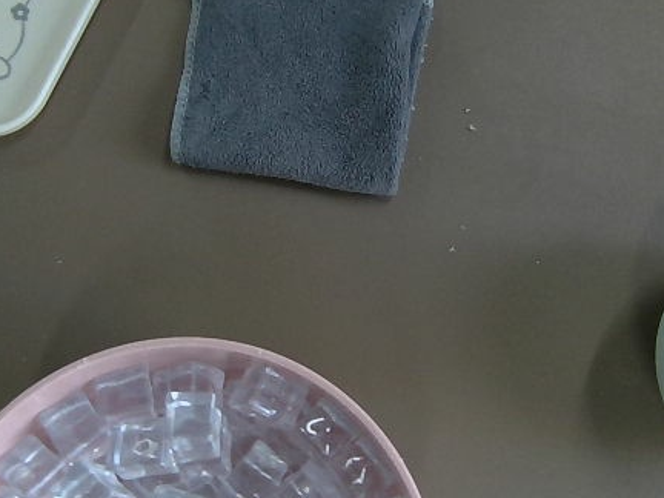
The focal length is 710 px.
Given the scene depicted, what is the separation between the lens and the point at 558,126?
387 mm

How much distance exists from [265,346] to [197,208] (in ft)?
0.271

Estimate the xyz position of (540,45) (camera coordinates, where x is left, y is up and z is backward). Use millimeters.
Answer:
(-116, 114, -394)

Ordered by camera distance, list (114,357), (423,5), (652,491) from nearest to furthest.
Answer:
(114,357), (652,491), (423,5)

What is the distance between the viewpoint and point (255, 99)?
38.2 centimetres

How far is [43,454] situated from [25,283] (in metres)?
0.120

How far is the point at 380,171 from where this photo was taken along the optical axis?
1.213ft

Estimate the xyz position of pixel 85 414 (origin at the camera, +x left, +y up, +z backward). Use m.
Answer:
(0.101, -0.068, -0.294)

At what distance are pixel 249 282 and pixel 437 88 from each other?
0.148 metres

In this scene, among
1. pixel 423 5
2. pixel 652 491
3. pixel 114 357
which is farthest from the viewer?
pixel 423 5

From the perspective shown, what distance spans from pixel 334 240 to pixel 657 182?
0.587ft

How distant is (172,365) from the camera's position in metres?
0.291

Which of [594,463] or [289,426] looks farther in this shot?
[594,463]

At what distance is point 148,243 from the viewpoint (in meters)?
0.383

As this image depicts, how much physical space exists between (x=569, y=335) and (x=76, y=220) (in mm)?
269

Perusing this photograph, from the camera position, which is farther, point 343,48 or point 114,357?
point 343,48

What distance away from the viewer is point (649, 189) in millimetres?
381

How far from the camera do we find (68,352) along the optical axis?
0.377m

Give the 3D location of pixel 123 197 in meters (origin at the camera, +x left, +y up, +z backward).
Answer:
(0.111, 0.028, -0.387)

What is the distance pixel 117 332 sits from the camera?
37.8cm

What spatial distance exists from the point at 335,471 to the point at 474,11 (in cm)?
26.0

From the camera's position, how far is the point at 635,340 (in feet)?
1.213
